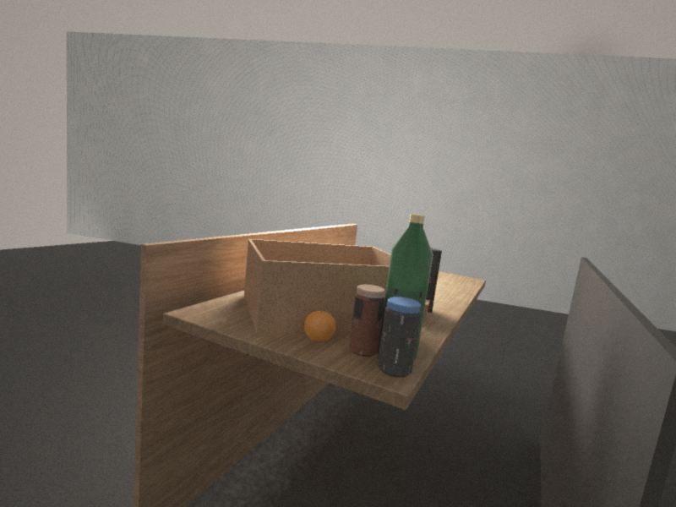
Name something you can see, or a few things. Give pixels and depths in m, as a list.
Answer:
- jar (367,320): 0.840 m

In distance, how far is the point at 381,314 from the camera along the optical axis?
85.2 cm

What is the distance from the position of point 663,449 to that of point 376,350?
0.48 metres

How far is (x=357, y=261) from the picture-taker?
128.7 centimetres

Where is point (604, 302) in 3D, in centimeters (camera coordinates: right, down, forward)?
(70.0, 13.0, 105.3)

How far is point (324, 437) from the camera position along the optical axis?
66.11 inches

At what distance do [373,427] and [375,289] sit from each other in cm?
117.2

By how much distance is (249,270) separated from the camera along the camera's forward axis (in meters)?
1.10

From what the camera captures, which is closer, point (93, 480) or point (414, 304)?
point (414, 304)

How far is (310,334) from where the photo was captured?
2.922 feet

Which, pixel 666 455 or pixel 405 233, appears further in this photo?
pixel 405 233

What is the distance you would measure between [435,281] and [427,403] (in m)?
1.08

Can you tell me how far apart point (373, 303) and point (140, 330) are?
0.60 meters

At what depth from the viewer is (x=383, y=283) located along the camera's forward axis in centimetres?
99.9

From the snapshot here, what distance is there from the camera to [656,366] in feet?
1.99

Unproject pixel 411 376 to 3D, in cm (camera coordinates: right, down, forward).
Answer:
(14.5, 24.3, 79.2)

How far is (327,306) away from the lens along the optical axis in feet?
3.16

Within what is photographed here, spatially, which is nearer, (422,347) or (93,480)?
(422,347)
